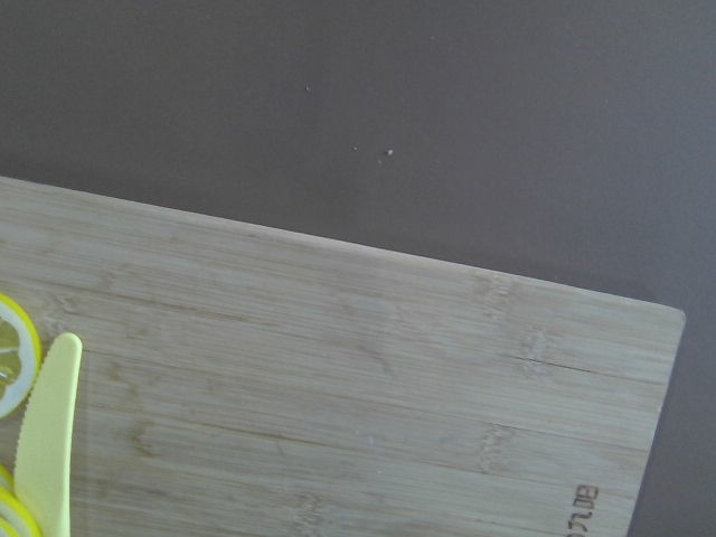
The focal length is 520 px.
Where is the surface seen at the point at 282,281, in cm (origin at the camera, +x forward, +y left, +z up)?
(21.3, 3.1, -0.4)

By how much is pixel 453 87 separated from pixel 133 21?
13.8cm

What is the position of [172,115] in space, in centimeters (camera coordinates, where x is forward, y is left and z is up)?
(22.1, 7.9, 6.6)

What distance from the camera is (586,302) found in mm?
220

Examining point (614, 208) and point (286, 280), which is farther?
point (614, 208)

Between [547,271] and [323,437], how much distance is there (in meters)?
0.123

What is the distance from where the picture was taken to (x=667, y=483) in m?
0.248

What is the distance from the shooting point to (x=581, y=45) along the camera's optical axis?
0.228 m

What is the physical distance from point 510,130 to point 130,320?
18.0 centimetres

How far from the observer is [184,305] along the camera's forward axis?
0.211m

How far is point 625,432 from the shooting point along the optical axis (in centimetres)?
22.6

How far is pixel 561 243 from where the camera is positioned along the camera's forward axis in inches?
9.25

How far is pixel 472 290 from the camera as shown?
0.217m

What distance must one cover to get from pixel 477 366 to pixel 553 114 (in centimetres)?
11.6

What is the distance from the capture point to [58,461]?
0.680 ft

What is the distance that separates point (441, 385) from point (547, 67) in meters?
0.146

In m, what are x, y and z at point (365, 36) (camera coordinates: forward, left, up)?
(0.223, -0.003, 0.101)

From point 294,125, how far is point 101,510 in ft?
0.596

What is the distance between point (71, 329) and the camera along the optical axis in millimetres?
209

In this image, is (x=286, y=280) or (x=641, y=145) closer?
(x=286, y=280)
